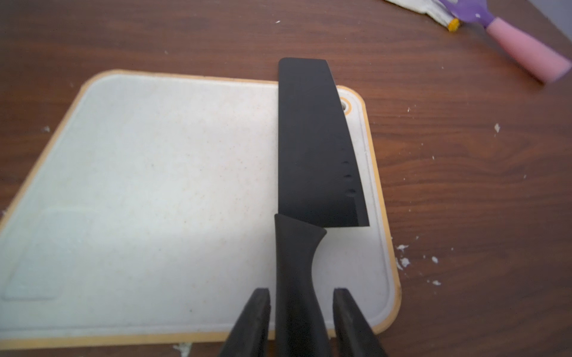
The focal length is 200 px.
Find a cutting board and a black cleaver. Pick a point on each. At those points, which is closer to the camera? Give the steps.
Cutting board: pixel (138, 248), depth ≈ 13.5 cm
Black cleaver: pixel (320, 191), depth ≈ 15.7 cm
Compare the depths: 13.5 < 15.7
Closer to the camera: cutting board
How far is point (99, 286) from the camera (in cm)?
12.4
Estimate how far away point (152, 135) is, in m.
0.173
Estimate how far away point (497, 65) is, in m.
0.278
